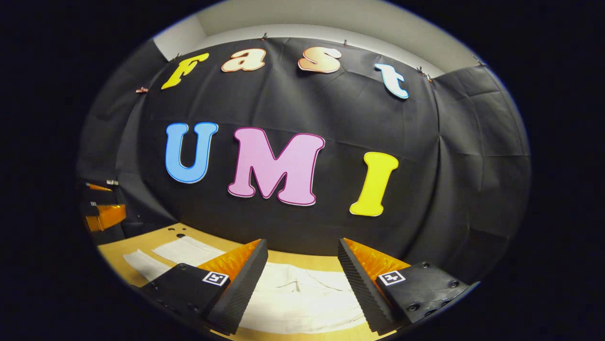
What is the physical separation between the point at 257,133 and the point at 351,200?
47.4cm

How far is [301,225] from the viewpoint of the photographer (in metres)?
0.591

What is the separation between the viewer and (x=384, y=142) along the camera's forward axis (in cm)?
57.6

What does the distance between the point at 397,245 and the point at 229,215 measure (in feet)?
2.848

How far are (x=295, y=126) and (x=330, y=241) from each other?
56.9 cm

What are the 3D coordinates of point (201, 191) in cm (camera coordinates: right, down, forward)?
(-45.2, 10.3, 57.2)

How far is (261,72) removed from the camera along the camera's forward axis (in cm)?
55.0

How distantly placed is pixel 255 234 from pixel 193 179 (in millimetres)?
394

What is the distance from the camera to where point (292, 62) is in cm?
55.5

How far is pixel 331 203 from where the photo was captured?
0.580 metres

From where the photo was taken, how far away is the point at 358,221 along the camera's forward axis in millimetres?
595

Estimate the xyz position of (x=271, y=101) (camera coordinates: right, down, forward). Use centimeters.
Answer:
(-12.5, -31.6, 55.0)

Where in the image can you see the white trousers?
(302, 299)

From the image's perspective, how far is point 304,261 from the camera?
1.894 ft

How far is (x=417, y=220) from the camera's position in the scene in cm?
60.6
